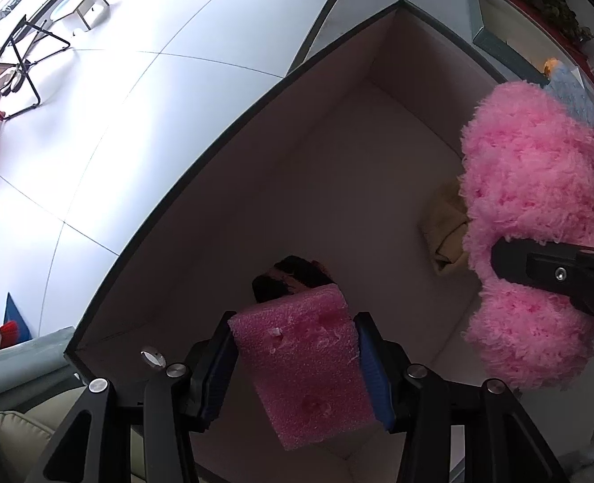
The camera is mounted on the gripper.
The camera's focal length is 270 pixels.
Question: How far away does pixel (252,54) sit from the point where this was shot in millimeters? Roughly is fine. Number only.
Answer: 811

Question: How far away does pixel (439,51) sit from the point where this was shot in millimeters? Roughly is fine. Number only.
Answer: 136

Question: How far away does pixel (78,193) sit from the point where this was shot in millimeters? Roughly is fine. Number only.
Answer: 712

